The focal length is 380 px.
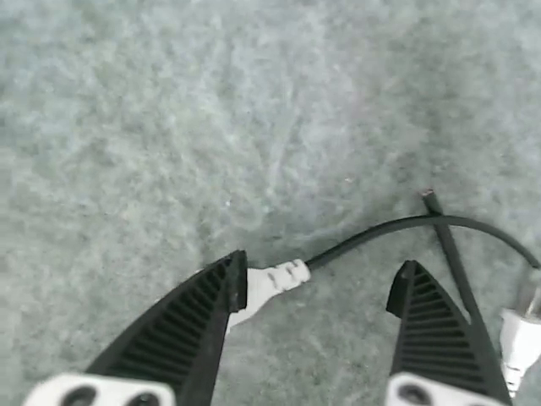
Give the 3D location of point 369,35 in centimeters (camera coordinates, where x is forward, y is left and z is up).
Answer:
(13.9, -3.3, 6.1)

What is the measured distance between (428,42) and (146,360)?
0.465ft

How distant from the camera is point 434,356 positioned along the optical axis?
0.086 metres

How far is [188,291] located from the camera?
104mm

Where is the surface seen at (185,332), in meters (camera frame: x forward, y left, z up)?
(0.093, 0.022, -0.031)

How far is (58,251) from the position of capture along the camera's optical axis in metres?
0.127

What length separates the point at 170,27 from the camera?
0.409ft

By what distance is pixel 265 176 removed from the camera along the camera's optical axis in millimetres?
138

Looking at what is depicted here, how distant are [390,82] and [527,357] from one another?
135mm

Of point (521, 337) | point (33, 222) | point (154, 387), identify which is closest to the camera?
point (154, 387)

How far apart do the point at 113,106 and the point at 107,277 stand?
0.187 feet

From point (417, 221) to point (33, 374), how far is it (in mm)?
150

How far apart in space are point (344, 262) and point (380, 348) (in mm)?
41

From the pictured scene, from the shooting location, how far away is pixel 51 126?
121 millimetres

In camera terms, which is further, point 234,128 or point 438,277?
point 438,277

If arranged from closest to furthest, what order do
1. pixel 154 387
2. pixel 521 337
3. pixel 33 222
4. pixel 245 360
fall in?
pixel 154 387 → pixel 33 222 → pixel 245 360 → pixel 521 337

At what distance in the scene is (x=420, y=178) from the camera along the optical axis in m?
0.151

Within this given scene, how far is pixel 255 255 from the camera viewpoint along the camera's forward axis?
141 millimetres

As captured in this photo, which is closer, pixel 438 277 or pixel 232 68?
pixel 232 68

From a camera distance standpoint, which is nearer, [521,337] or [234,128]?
[234,128]

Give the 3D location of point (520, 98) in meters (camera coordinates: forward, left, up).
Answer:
(0.157, -0.100, 0.043)

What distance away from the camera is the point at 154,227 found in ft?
0.433

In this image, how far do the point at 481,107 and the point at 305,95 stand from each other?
74 mm
